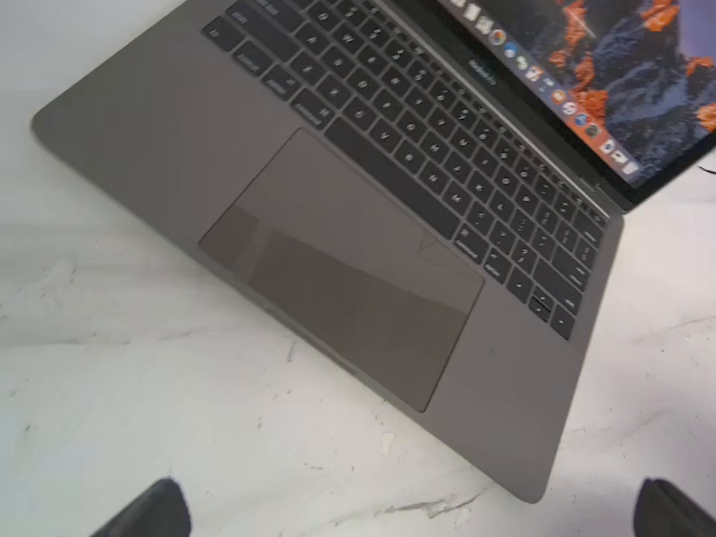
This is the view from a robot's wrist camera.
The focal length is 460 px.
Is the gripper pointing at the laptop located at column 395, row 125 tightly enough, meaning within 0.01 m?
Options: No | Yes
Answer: No
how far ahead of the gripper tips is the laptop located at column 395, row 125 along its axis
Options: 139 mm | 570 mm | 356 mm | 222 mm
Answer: 222 mm
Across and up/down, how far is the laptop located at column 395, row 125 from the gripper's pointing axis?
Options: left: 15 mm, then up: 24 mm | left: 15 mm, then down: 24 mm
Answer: left: 15 mm, then up: 24 mm
